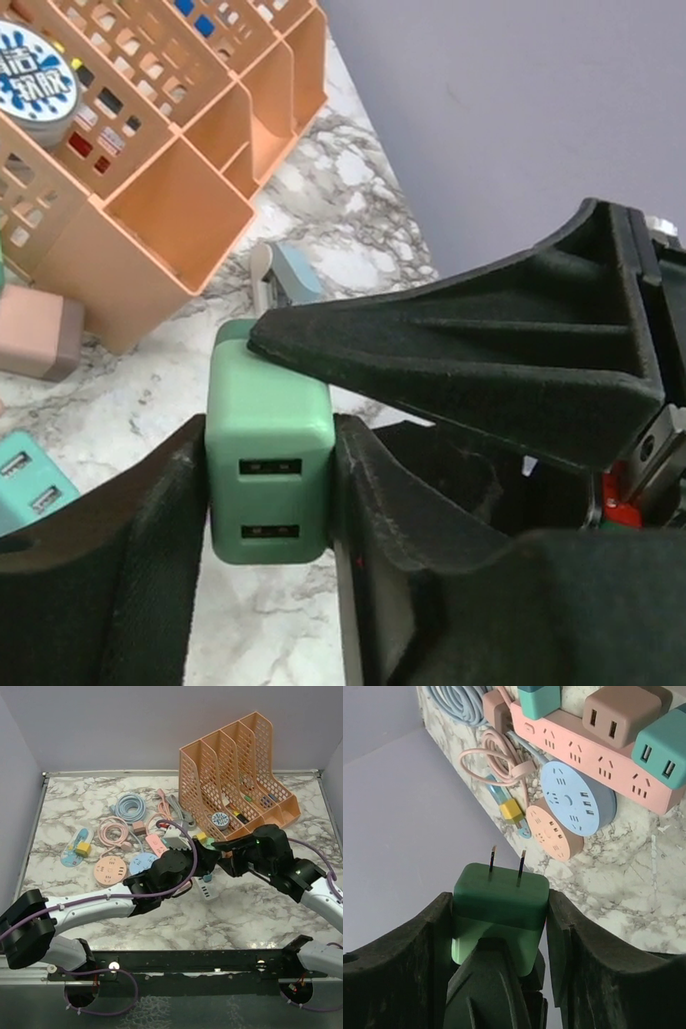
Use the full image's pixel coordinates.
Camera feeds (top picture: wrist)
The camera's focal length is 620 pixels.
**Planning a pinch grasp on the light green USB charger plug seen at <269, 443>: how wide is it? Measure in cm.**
The width of the light green USB charger plug seen at <269, 443> is 2.6 centimeters.

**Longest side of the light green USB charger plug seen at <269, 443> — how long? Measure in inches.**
Based on the photo, the length of the light green USB charger plug seen at <269, 443> is estimated at 1.7 inches.

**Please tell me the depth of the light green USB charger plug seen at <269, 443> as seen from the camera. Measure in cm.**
From the lens, the light green USB charger plug seen at <269, 443> is about 12.2 centimeters away.

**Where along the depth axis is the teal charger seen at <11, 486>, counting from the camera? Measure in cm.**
The teal charger seen at <11, 486> has a depth from the camera of 23.6 centimeters.

